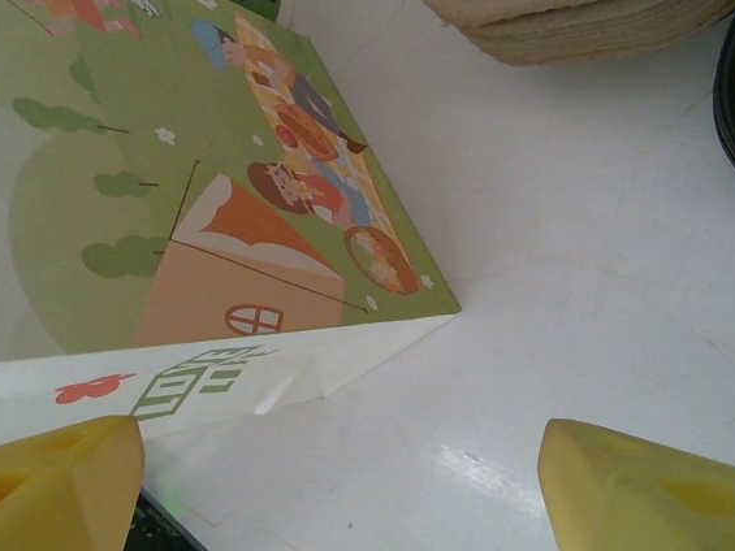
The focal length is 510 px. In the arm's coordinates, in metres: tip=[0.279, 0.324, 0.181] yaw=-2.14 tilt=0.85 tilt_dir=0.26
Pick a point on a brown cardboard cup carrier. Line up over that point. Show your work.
Brown cardboard cup carrier: pixel (566, 3)
Going straight down, the gripper lands at: (589, 359)
Error right in the picture ≈ 0.019 m (measured parallel to the ground, though from here the point appears left of the landing spot)
Error up in the picture ≈ 0.113 m
Picture right, in the arm's axes = (cos(yaw), sin(yaw)) = (cos(-2.14), sin(-2.14)) = (-0.539, -0.842)
Picture up, in the arm's axes = (-sin(yaw), cos(yaw)) = (0.842, -0.539)
Move = error right × picture right + error up × picture up = 0.019 × (-0.539, -0.842) + 0.113 × (0.842, -0.539) = (0.085, -0.077) m
Target = tip + move = (0.279, 0.324) + (0.085, -0.077) = (0.364, 0.247) m
Length of the move = √(0.085² + (-0.077)²) = 0.115 m
Lined up to begin with (within 0.02 m)? 0.115 ≥ 0.02, so no
